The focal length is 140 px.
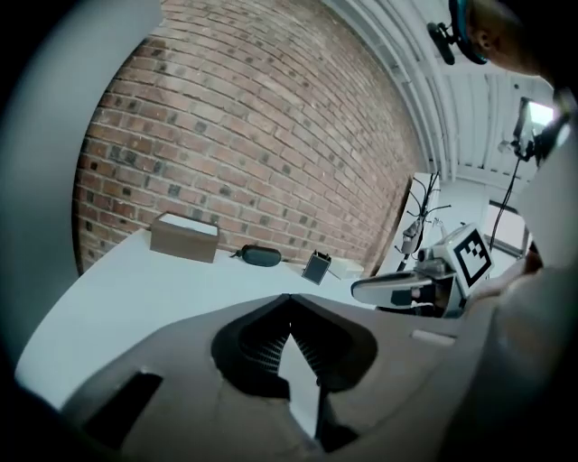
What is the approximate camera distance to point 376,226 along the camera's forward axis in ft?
3.492

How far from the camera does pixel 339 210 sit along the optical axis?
77.5 centimetres

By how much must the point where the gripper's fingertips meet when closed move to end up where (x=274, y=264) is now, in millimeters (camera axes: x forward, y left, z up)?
(437, 70, -98)

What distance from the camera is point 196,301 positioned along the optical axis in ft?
0.794

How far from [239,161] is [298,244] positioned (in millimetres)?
475

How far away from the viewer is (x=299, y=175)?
586 mm

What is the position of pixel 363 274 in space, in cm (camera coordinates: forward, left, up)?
(123.2, -74.7, -47.1)

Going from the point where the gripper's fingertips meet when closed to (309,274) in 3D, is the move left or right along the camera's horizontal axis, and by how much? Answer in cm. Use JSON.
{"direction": "right", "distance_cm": 7.9}

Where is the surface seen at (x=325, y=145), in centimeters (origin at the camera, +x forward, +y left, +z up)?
(59.7, -17.8, 40.5)

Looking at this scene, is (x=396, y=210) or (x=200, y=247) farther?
(x=396, y=210)

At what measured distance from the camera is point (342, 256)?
0.941 m

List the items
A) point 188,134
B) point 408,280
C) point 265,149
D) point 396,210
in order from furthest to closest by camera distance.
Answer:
point 396,210, point 265,149, point 188,134, point 408,280

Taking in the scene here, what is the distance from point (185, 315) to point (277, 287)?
28.8cm

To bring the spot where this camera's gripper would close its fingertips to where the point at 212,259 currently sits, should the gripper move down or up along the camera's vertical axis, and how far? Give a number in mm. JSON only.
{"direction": "down", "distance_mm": 47}

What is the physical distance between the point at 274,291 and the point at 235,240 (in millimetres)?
268

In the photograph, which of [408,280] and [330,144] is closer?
[408,280]

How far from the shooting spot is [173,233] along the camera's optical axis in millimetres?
315

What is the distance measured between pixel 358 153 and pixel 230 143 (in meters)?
0.717

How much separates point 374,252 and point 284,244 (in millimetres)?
1023

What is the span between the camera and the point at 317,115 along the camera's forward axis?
0.525 m

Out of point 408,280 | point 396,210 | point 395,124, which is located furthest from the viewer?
point 396,210

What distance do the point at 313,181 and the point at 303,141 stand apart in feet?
0.632

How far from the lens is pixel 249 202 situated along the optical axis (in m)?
0.522

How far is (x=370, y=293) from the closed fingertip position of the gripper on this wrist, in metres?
0.103

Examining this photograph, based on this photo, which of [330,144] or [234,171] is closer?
[234,171]

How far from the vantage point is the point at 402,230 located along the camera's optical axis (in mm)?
1158

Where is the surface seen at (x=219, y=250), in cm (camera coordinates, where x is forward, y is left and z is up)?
(50.1, 27.7, -8.9)
